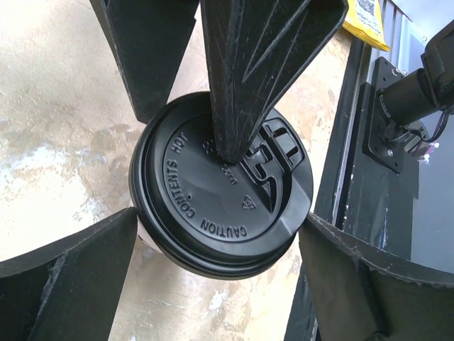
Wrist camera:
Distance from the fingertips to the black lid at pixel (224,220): 4 cm.
